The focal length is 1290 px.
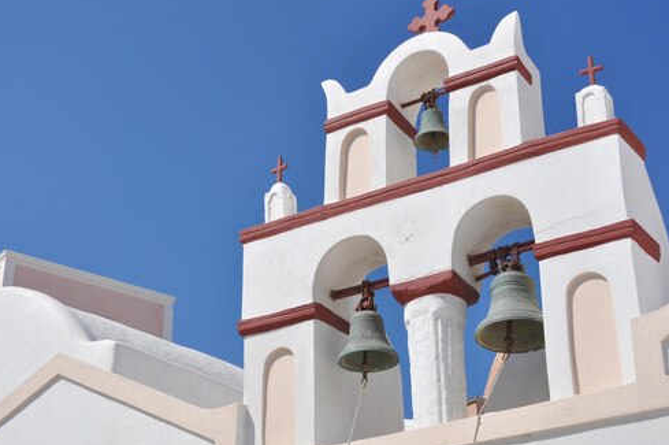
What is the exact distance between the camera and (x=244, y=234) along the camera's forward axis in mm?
7765

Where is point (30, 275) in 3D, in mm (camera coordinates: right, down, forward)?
(-2827, 497, 11990)

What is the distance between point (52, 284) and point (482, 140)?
607 centimetres

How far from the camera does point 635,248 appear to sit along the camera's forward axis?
6.31m

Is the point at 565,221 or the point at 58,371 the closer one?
the point at 565,221

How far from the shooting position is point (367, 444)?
21.4 ft

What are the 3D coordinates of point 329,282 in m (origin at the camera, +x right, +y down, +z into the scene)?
(-0.03, 0.35, 7.50)

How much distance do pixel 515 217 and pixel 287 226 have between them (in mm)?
1374

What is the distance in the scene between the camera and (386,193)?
24.0 ft

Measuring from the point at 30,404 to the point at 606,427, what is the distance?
393 cm

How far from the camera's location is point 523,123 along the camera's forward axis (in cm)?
714

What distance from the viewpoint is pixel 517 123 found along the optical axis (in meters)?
7.11

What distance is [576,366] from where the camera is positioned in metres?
6.25

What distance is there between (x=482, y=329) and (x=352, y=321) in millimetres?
801

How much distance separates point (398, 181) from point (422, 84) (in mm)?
777

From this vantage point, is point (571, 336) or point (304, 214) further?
point (304, 214)

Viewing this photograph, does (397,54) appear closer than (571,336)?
No

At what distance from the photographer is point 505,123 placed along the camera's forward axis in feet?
23.5

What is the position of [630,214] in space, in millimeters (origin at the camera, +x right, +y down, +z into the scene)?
(1449, -40, 6372)

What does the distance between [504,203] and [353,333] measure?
1.09 metres

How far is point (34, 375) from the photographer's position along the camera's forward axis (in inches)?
323
